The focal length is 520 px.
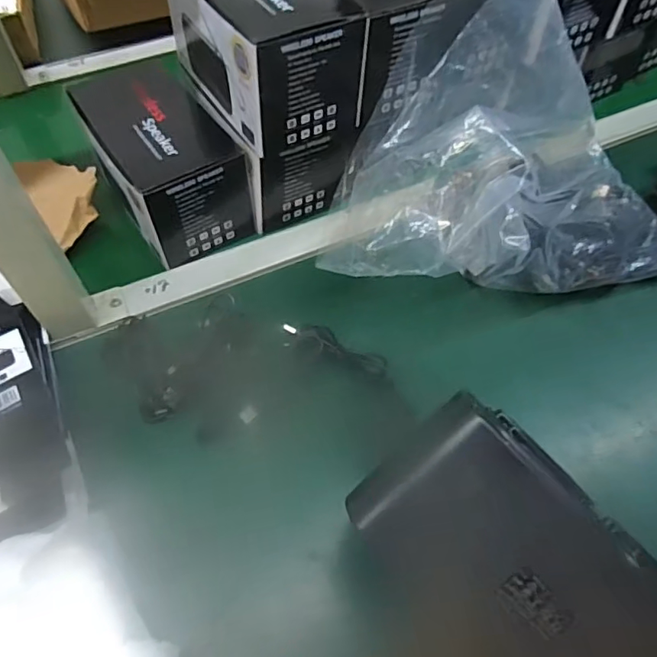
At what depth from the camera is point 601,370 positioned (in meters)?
0.46

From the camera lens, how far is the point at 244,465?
0.41 metres

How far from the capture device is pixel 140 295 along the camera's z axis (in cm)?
49.6

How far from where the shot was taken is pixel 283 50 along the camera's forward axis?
40.2 centimetres

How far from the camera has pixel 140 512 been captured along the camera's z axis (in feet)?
1.24

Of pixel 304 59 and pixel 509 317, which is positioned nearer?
pixel 304 59

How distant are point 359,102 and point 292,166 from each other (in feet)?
0.28

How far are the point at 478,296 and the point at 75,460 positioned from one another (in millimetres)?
383

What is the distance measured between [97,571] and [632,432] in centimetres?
41.8

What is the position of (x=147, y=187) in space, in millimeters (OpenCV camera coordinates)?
(-157, -121, 440)

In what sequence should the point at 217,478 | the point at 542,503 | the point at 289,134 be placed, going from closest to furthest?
the point at 542,503 < the point at 217,478 < the point at 289,134

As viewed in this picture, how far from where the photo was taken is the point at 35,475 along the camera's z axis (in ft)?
1.19

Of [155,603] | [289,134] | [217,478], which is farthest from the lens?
[289,134]

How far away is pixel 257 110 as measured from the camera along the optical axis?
431 millimetres

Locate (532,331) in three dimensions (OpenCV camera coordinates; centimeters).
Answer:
(18.7, 0.2, 49.0)

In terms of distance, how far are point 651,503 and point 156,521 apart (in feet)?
1.21

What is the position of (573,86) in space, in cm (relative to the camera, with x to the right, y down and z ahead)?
(22.1, -22.0, 48.1)

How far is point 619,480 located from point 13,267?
487 mm

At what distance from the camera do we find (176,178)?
448mm

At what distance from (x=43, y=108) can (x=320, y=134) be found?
1.658 feet

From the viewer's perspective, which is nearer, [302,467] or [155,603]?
[155,603]

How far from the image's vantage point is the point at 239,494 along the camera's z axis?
1.311 feet

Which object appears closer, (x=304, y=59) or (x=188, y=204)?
(x=304, y=59)
